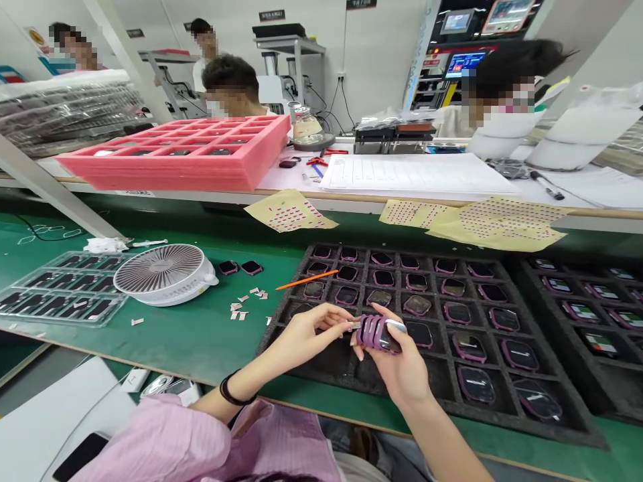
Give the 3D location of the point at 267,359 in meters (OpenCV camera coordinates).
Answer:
(-0.064, 0.185, 0.248)

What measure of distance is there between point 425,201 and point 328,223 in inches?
6.95

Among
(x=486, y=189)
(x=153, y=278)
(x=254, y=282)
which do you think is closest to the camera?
(x=486, y=189)

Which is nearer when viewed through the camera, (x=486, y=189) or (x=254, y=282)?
(x=486, y=189)

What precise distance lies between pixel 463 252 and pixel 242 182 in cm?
55.2

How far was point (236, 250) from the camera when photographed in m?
0.576

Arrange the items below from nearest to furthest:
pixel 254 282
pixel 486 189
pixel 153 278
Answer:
pixel 486 189 < pixel 153 278 < pixel 254 282

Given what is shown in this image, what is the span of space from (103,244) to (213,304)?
1.396 feet

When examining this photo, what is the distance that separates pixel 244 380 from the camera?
0.784 feet

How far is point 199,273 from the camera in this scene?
427 millimetres

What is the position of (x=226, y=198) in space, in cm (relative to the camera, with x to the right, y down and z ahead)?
(-18.4, -11.0, 40.5)

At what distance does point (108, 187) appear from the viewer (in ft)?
1.218

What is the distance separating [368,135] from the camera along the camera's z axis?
1.578 feet

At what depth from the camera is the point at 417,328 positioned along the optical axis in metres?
0.365

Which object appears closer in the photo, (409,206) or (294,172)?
(409,206)

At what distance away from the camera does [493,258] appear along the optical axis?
51.1 cm

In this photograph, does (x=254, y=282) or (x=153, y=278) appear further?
(x=254, y=282)

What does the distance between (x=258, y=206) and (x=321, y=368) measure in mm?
377

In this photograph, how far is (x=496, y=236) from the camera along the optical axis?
0.375 m

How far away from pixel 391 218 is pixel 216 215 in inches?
27.81

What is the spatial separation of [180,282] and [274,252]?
235mm

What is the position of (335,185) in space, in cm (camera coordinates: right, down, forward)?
(2.3, -12.4, 36.4)

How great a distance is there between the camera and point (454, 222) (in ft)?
1.189
